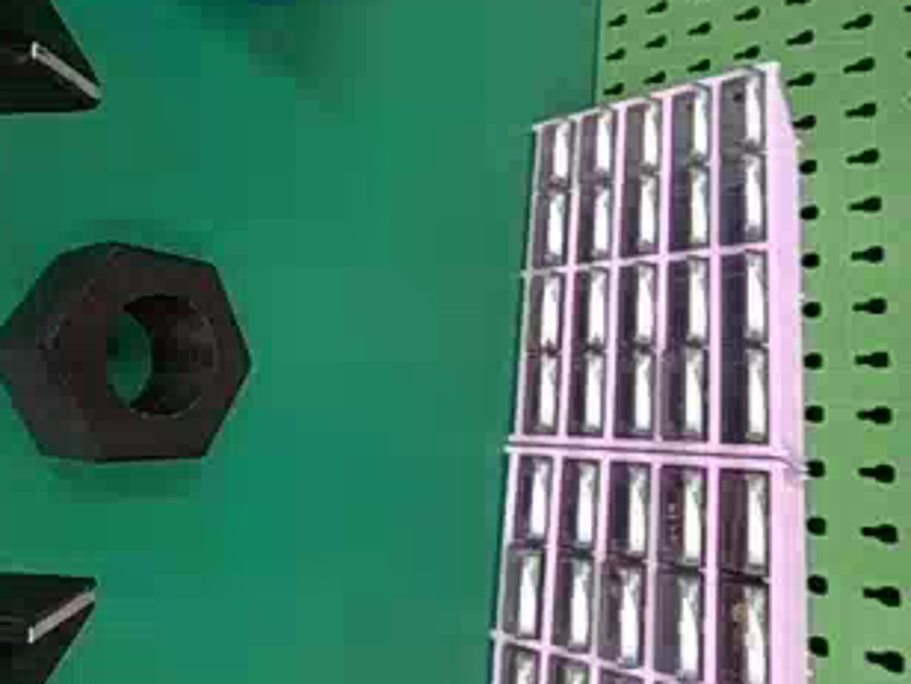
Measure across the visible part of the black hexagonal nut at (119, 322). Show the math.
Physical size: about 8.3 cm
Edge pixels: (119, 244), (119, 460)
Apparent size = 460 - 244 = 216 px
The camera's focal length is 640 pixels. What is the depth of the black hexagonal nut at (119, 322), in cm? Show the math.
Distance from the camera = focal length * physical size / apparent size = 640 * 8.3 / 216 = 24.6 cm
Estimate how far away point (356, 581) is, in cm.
42.1
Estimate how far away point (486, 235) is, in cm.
57.3
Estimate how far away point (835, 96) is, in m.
0.630
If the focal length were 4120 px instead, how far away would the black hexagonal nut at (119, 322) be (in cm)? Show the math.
Distance from the camera = focal length * physical size / apparent size = 4120 * 8.3 / 216 = 158.3 cm
